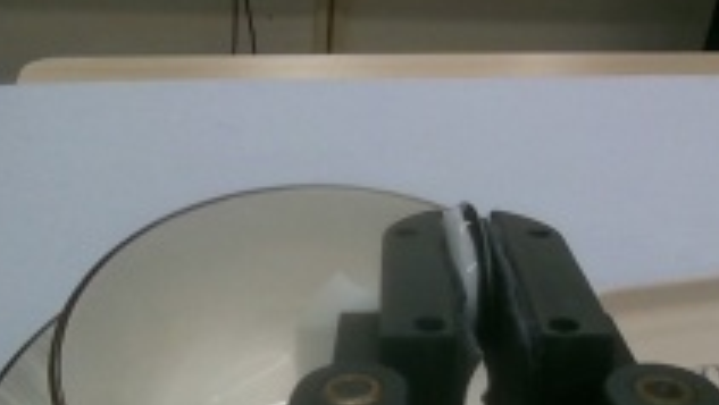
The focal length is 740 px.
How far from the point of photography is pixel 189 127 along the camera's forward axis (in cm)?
39.2

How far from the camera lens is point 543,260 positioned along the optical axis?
0.299ft

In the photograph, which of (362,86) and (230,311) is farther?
(362,86)

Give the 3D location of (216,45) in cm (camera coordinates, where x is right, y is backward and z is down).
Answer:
(-27.5, -145.7, -30.2)

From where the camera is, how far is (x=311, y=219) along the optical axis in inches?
7.92

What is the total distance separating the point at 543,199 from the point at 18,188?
24.0 cm

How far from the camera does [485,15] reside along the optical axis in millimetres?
1621

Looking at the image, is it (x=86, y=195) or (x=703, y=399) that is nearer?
(x=703, y=399)

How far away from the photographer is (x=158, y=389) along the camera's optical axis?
0.176 metres

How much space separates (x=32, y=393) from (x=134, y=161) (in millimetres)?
178

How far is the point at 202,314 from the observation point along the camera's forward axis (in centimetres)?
18.7

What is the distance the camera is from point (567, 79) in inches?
19.44

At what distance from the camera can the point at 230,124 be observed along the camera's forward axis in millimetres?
398

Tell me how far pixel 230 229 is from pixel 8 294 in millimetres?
124

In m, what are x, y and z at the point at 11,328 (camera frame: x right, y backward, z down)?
(-0.119, -0.258, 0.044)

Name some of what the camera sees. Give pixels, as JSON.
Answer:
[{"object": "spoon handle", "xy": [458, 239]}]

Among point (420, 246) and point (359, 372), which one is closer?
point (359, 372)

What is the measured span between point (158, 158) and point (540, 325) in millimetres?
311
